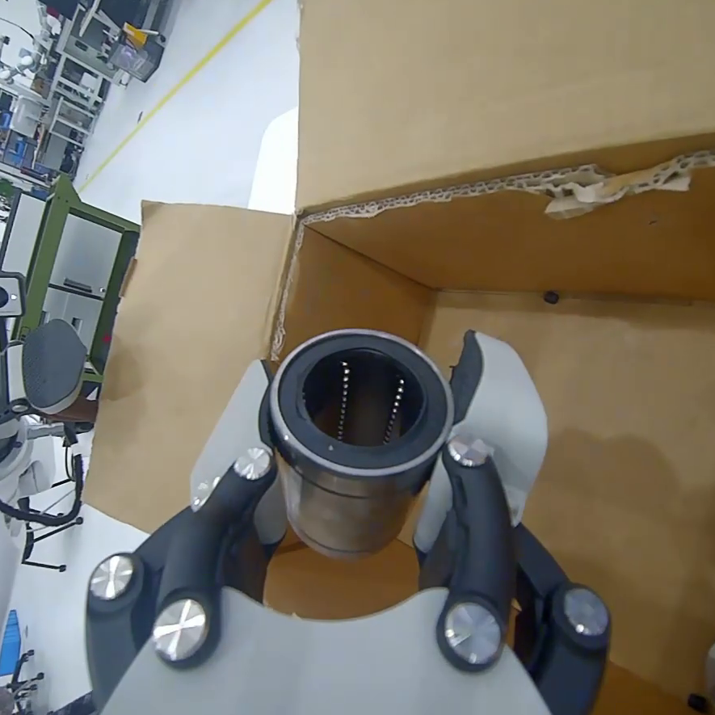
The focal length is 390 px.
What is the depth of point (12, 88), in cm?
435.4
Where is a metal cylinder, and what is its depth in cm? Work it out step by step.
Pixel: (362, 410)
Edge pixels: (300, 538), (393, 336)
Span in pixels = sqrt((393 - 300)**2 + (538 - 336)**2) = 222 px
True span ~ 7.1 cm
Distance = focal length * true span / span in pixels = 390 * 7.1 / 222 = 12.5 cm
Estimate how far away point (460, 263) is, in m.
0.250
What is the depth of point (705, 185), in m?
0.110
